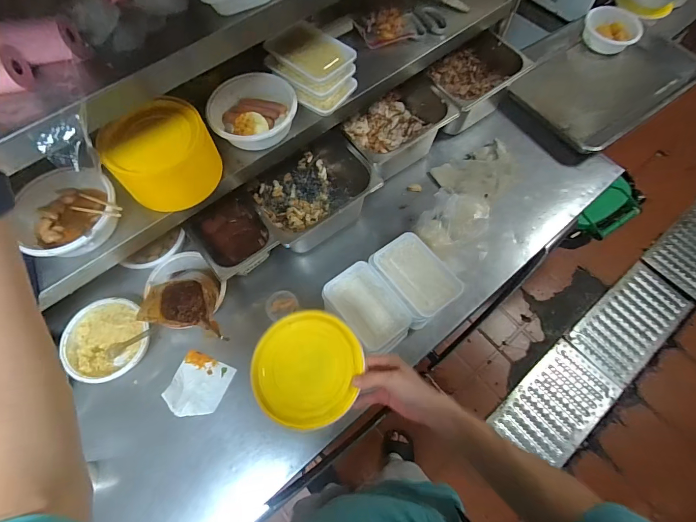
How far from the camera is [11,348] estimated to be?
0.229m

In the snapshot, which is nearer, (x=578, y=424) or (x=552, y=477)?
(x=552, y=477)

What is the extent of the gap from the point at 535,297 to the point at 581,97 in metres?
0.838

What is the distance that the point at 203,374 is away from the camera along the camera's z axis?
784mm

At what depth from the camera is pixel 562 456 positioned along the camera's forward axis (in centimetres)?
143.9

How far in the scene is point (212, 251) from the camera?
0.843 meters

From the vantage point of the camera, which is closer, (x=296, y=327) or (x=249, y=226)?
(x=296, y=327)

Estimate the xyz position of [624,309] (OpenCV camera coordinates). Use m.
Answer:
(1.316, 0.229, 1.762)

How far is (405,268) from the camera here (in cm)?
73.4

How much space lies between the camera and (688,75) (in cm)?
119.8

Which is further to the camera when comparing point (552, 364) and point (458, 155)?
point (552, 364)

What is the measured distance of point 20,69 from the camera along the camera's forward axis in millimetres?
442

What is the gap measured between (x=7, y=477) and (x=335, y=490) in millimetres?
1233

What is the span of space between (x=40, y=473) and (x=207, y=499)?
549 mm

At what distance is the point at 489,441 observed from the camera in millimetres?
485

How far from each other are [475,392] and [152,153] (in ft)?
4.838

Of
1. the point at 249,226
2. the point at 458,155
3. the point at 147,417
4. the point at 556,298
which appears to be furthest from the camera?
the point at 556,298

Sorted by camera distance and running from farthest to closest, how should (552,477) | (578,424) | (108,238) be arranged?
(578,424)
(108,238)
(552,477)

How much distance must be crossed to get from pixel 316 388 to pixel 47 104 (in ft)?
1.636

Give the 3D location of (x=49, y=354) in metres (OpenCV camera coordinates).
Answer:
(-0.206, 0.065, 0.256)

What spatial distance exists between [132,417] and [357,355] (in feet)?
1.715

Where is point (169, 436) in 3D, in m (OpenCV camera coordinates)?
(-0.355, 0.349, 0.738)

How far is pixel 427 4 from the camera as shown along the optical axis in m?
0.889
